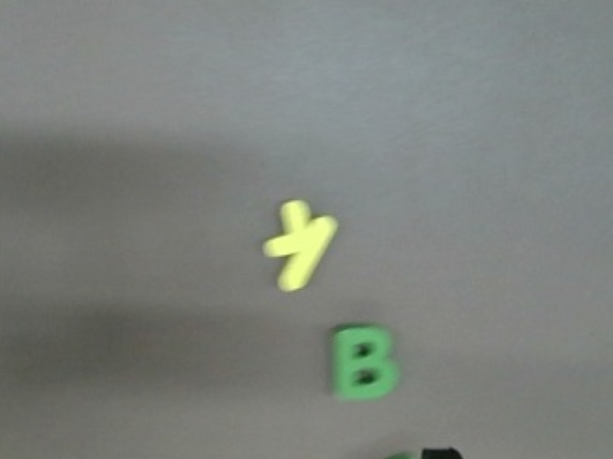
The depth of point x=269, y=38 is 11.4 inches.
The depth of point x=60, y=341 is 11.8 inches.
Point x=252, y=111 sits 11.6 inches from the camera.
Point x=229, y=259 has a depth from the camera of 11.9 inches.
